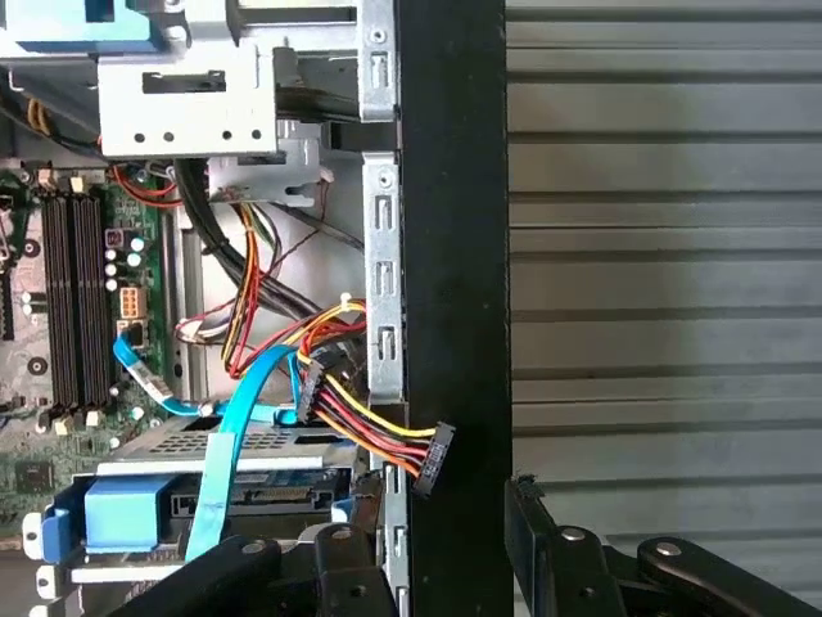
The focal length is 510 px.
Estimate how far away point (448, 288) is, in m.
0.17
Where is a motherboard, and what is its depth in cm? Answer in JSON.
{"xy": [81, 273], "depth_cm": 31.3}
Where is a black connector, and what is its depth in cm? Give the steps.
Location: (432, 465)
Opposite edges: (420, 496), (448, 424)
Size in the image = sqrt((448 - 420)^2 + (496 - 424)^2) = 77 px
Physical size: about 2.4 cm
Depth = focal length * physical size / size in the image = 510 * 2.4 / 77 = 15.9 cm
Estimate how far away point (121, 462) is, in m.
0.20
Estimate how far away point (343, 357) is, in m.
0.18
